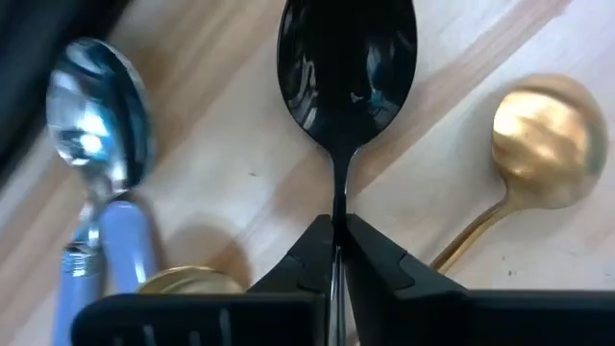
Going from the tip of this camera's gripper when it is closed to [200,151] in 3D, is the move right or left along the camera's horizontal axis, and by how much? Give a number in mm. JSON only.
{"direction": "left", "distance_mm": 47}

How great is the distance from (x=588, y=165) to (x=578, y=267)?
4.0cm

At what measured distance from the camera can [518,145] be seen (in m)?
0.09

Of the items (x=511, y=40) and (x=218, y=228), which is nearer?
(x=511, y=40)

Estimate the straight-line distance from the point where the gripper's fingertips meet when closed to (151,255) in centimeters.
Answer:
6.9

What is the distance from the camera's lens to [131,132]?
93 millimetres

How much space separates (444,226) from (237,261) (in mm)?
75

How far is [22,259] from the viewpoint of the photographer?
12.0 centimetres

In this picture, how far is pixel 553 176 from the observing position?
9.5 centimetres

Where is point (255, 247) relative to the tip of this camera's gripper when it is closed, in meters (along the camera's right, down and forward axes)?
(-0.030, 0.007, 0.003)

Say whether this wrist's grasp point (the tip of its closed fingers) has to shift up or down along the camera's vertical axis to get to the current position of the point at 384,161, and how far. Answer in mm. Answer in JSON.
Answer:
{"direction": "up", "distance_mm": 23}

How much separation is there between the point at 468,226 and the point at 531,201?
21mm

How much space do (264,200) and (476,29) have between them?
0.08 meters

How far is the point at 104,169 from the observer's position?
0.10m

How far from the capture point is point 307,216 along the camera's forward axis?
0.356ft

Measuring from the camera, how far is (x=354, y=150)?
0.312 feet

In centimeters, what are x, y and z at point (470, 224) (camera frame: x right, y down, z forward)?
(5.6, 1.7, 10.7)

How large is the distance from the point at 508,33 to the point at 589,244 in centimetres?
7.8

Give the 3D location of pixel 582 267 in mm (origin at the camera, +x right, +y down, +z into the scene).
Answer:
(97, 33, 109)

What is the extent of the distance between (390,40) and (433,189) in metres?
0.05

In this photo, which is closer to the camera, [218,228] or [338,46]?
[338,46]

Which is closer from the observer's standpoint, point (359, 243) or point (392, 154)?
point (359, 243)

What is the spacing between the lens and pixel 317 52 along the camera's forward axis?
8.8 centimetres

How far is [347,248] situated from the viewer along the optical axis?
0.09 m

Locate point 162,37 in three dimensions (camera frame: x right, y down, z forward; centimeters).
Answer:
(-4.5, -4.2, 9.5)
